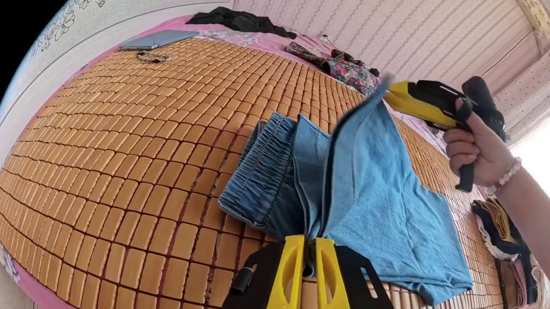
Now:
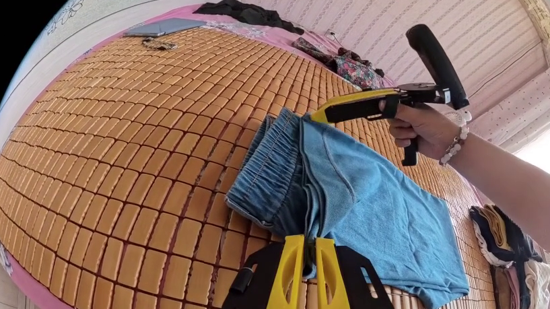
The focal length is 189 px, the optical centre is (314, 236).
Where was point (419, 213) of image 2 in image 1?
[417, 209]
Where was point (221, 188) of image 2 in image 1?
[215, 193]
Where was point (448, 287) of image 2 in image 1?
[449, 282]
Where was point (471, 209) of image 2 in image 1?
[473, 203]
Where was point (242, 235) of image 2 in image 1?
[236, 237]
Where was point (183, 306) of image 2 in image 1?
[181, 305]
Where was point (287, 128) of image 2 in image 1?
[277, 132]
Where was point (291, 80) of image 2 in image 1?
[283, 85]
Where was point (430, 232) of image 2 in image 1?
[430, 228]
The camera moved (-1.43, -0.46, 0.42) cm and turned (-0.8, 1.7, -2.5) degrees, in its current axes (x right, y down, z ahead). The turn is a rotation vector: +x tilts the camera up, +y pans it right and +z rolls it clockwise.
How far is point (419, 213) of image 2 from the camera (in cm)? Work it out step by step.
Same point in image 1: (417, 209)
Lens distortion: too large to triangulate
Estimated depth ≈ 37.5 cm
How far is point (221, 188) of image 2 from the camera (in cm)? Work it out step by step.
Same point in image 1: (215, 193)
Lens distortion: too large to triangulate
Estimated depth ≈ 18.3 cm
